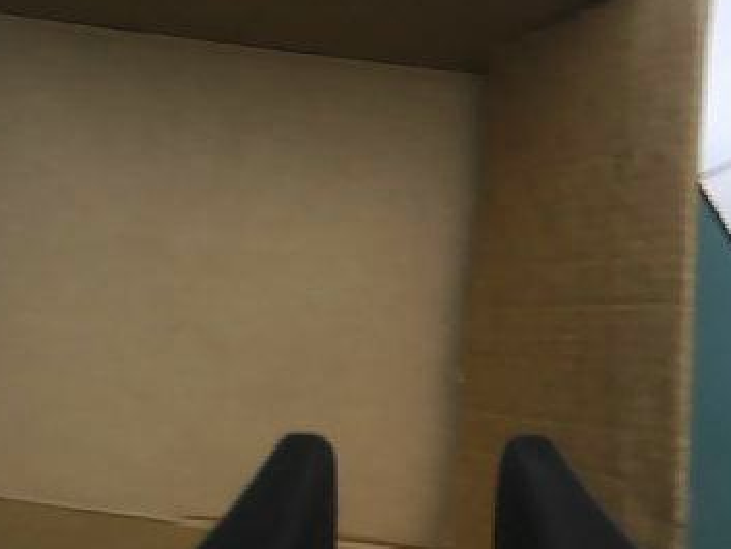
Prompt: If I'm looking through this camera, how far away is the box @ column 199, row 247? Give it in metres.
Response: 0.35 m

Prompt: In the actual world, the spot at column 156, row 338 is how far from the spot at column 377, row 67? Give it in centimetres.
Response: 12 cm

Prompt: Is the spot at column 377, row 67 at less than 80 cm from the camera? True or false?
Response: True

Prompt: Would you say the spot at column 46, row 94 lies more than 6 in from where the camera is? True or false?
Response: True

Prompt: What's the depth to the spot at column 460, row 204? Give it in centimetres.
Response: 35 cm

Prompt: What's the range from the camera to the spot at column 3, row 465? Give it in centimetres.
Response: 34 cm

